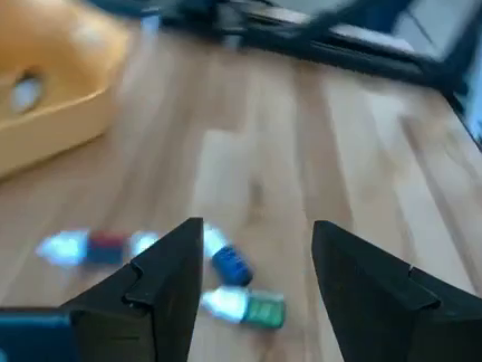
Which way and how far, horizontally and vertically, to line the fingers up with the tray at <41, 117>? Left by 13.7 centimetres; up by 0.9 centimetres
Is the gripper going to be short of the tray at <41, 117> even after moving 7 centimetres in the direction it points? Yes
